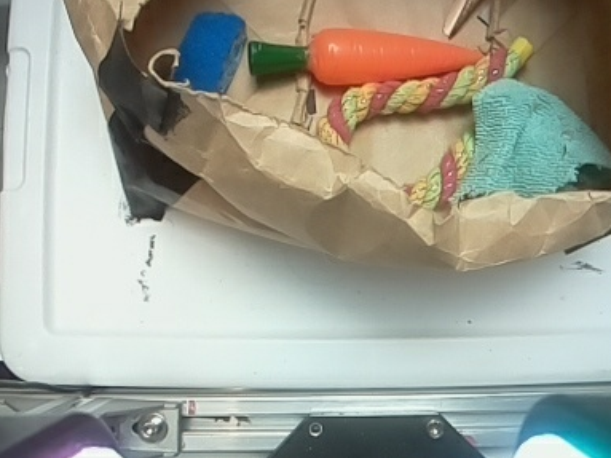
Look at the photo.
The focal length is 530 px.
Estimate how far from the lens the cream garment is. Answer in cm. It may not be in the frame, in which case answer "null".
null
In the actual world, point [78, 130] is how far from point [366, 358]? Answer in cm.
Close to 19.9 cm.
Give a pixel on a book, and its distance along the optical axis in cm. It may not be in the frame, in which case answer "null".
null
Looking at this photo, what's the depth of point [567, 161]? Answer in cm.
It's 25.3 cm away.
